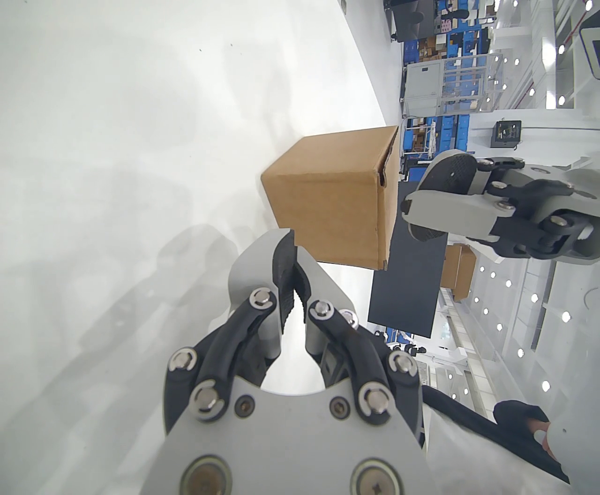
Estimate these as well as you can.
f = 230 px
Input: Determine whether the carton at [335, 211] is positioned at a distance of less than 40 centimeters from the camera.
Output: Yes
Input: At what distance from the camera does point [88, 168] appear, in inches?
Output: 3.0 inches
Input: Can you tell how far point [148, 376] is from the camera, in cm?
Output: 10.4 centimeters
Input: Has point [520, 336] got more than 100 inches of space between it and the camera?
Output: Yes
